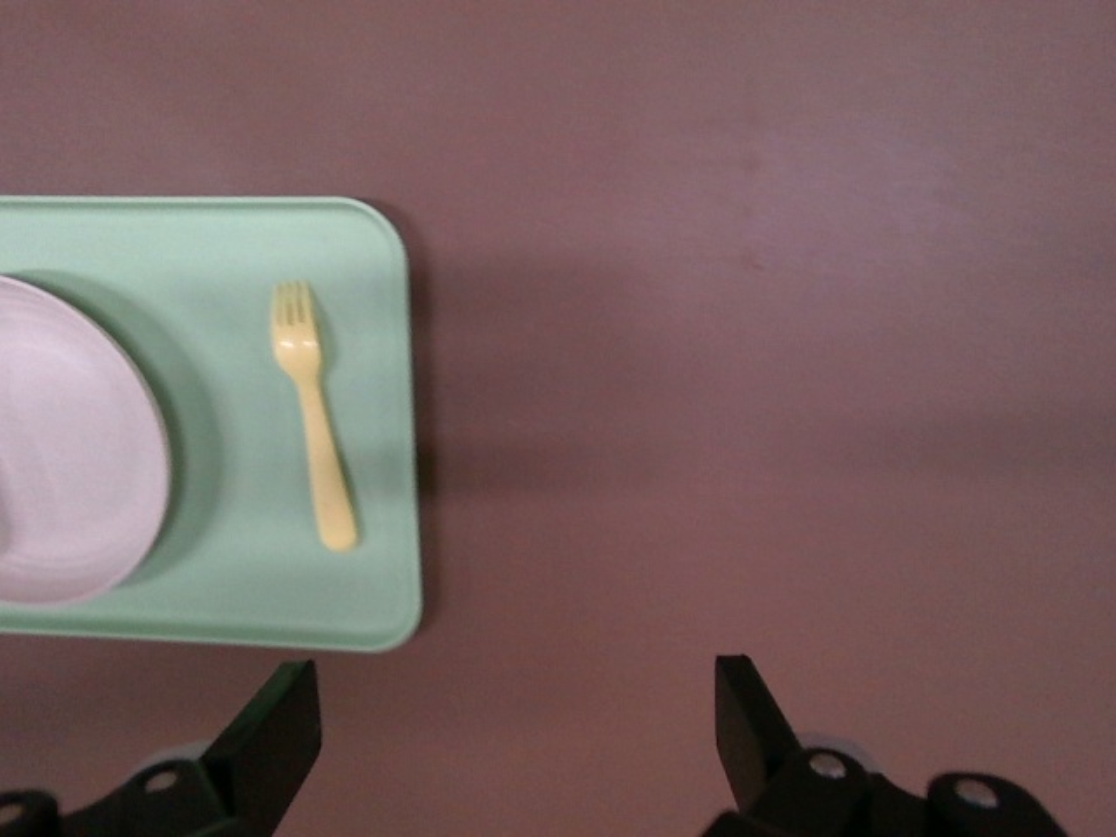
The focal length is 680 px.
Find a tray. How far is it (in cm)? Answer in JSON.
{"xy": [176, 274], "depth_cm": 37.1}
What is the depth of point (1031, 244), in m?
0.338
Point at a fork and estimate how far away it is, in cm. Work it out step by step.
Position in the image: (297, 347)
Endpoints: (284, 283), (335, 550)
Size in pixels = √((335 − 284)² + (550 − 283)²) = 272 px
Actual size ≈ 15.7 cm
Distance = focal length × actual size ÷ size in pixels = 680 × 15.7 ÷ 272 = 39.2 cm
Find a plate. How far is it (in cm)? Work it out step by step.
Position in the image: (82, 436)
Endpoints: (84, 316), (84, 598)
Size in pixels = 598 − 316 = 282 px
Actual size ≈ 17.0 cm
Distance = focal length × actual size ÷ size in pixels = 680 × 17.0 ÷ 282 = 41.0 cm
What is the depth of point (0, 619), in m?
0.437
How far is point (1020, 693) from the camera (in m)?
0.401
